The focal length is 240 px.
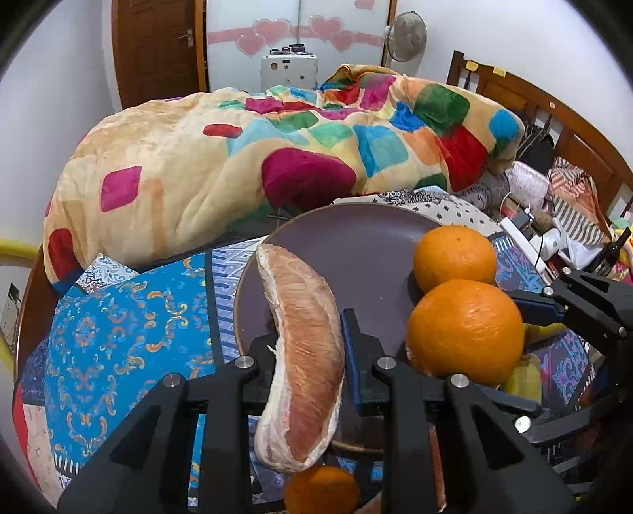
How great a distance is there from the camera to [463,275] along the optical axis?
5.16 inches

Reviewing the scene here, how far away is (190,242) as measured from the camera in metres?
0.322

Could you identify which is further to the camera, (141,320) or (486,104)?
(486,104)

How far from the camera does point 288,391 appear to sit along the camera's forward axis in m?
0.066

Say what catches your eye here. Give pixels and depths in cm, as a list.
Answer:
- bulky colourful blanket [237, 150]: 33.9 cm
- patterned blue bedcover [119, 316]: 14.4 cm
- dark purple plate [348, 245]: 19.6 cm
- pinkish peeled pomelo segment [305, 356]: 7.9 cm

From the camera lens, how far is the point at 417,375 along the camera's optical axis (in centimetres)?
7.2

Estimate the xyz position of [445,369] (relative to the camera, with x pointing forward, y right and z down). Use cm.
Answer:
(8.6, 5.5, 4.9)

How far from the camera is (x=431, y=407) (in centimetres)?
6.1

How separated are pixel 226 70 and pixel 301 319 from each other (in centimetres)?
194.8

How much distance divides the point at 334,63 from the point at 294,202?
1838 mm

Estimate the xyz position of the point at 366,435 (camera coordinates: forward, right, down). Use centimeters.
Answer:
(9.5, 2.4, 9.0)

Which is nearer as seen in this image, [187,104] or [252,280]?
[252,280]

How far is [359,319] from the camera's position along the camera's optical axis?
157mm

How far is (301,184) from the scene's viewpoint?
335mm

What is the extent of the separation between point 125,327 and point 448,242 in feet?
0.802

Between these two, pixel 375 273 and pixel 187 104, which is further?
pixel 187 104

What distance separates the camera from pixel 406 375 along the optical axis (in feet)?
0.227

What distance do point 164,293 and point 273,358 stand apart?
137 mm
